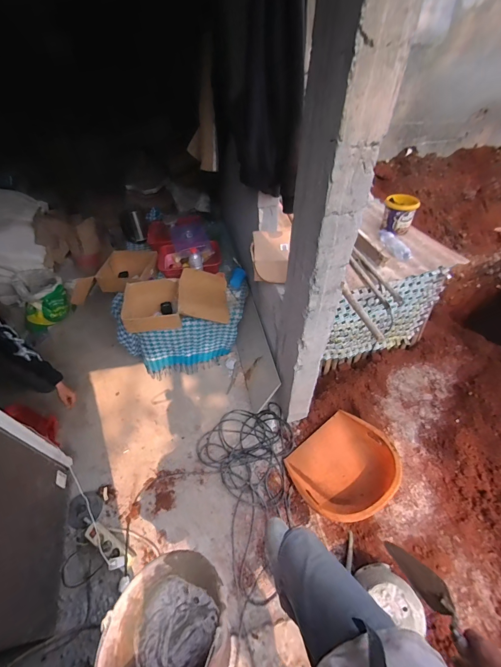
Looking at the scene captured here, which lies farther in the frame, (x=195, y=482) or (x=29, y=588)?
(x=195, y=482)

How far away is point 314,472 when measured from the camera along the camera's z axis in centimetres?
133.8

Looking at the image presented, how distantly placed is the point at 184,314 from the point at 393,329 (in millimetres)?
1092

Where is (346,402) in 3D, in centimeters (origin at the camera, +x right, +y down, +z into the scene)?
(47.7, 34.5, 150.3)

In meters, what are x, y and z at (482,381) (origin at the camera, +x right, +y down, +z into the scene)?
(1.185, 0.247, 1.545)

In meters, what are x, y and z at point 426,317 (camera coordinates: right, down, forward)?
(0.942, -0.088, 1.618)

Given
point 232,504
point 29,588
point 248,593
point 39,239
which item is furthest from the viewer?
point 39,239

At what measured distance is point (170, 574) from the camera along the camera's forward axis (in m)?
0.670

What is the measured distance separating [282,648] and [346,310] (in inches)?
50.20

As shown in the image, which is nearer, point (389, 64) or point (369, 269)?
point (389, 64)

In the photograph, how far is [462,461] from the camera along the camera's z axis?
1.358m

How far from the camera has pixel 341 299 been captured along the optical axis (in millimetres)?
1379

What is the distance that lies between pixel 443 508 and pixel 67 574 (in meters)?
1.489

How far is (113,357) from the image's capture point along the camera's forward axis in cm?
193.6

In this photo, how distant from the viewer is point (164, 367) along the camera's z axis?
166.1 cm

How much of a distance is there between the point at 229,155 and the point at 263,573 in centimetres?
188.9

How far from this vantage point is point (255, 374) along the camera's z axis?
64.12 inches

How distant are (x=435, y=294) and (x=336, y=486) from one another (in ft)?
3.393

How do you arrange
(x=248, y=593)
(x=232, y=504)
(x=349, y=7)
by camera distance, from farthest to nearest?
(x=232, y=504) → (x=248, y=593) → (x=349, y=7)

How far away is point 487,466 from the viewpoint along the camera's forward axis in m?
1.346

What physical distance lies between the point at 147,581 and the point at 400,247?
1.549m

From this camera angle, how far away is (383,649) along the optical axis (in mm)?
456

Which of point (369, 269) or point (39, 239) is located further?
point (39, 239)
